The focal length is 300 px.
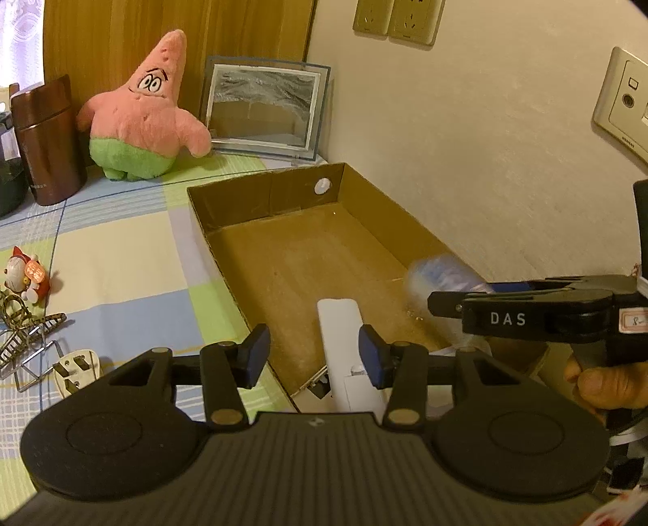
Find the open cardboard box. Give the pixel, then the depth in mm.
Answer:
[263,198], 359 mm

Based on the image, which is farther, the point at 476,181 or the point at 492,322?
the point at 476,181

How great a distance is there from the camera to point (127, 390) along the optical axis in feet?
0.202

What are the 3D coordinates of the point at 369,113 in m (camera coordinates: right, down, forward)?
(0.082, -0.218, 0.420)

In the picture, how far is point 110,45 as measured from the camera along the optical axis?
12.39 inches

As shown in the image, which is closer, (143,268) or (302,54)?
(143,268)

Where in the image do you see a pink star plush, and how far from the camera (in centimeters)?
[142, 121], 34.1 centimeters

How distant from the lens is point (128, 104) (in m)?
0.326

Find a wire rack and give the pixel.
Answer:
(24, 336)

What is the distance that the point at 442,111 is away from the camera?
0.311m

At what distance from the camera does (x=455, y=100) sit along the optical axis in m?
0.290

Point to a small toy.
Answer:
(28,275)

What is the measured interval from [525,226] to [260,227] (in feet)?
0.990

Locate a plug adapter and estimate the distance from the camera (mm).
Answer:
(77, 372), 171 mm

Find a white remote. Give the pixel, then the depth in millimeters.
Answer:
(338, 320), 255 millimeters

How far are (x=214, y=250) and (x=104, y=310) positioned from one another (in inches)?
5.42

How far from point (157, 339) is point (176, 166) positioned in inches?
12.57

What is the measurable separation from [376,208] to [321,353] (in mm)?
196

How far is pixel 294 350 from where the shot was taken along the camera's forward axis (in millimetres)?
250

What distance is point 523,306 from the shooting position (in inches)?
4.61

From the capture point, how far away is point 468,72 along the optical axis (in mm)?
261

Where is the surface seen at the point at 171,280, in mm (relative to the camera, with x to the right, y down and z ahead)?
(-149, 24, 287)

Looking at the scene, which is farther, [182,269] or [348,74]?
[348,74]
